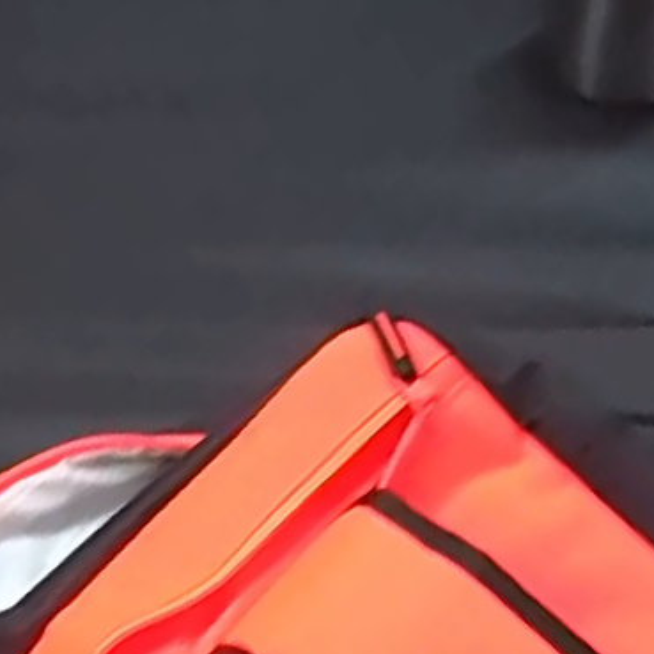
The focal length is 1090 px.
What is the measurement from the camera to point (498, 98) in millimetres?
660

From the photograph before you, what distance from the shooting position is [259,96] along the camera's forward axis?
2.439ft

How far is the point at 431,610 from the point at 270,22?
49.0 cm

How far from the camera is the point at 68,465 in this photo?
44.5 centimetres

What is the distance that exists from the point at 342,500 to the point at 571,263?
0.199 m

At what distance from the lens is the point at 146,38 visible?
77.1 cm

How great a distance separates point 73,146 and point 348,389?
16.48 inches

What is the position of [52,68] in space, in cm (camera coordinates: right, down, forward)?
(-18.3, -17.3, 78.2)

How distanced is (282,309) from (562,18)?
0.768 ft

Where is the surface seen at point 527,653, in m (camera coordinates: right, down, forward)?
(0.064, 0.104, 0.337)

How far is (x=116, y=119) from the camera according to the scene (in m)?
0.771

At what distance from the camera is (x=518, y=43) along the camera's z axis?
640 millimetres

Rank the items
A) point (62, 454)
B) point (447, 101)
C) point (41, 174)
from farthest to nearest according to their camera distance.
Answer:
1. point (41, 174)
2. point (447, 101)
3. point (62, 454)

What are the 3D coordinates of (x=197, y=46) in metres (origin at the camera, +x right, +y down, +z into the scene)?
(-0.084, -0.184, 0.758)

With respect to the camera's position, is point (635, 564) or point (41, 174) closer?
point (635, 564)

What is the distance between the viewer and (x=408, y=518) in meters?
0.372

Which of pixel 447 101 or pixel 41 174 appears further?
pixel 41 174

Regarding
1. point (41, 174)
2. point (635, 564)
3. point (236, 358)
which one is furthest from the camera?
point (41, 174)

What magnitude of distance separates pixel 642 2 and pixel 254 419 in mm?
332

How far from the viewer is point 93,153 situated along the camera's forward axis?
774 mm

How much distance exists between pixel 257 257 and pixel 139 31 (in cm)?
27.7

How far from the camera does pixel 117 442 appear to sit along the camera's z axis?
1.467 ft

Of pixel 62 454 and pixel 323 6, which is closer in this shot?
pixel 62 454
